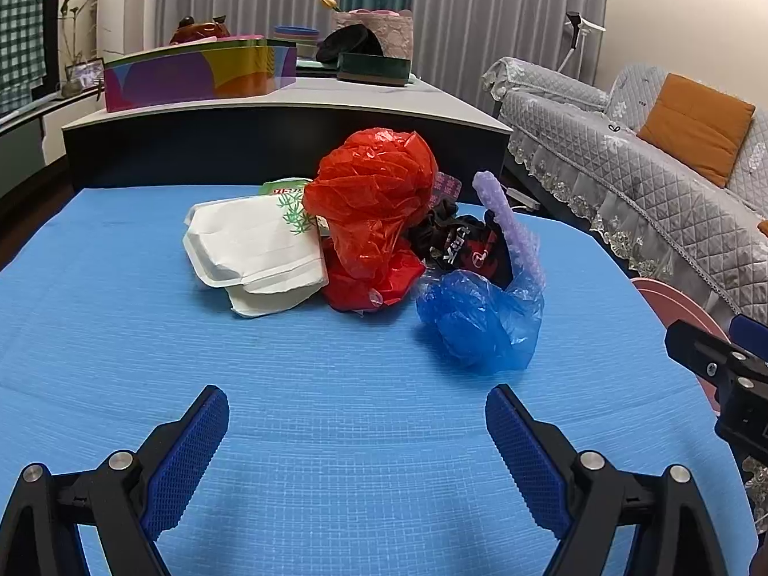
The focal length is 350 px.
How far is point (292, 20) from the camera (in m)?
1.61
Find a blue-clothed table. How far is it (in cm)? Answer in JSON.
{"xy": [73, 331], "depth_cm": 19.0}
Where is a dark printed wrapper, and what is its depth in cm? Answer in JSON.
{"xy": [465, 251], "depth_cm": 25.5}
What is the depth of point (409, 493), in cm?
14.3
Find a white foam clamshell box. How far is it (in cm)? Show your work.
Position in the image: (253, 251)
Edges: (192, 268), (320, 236)
Apparent span = √((320 - 192)² + (268 - 236)²) = 132 px
Physical span ≈ 8.9 cm
Distance from the camera = focal length × physical span / apparent span = 350 × 8.9 / 132 = 23.6 cm
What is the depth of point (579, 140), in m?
0.87
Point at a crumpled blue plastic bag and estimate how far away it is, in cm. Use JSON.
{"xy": [476, 317], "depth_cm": 17.9}
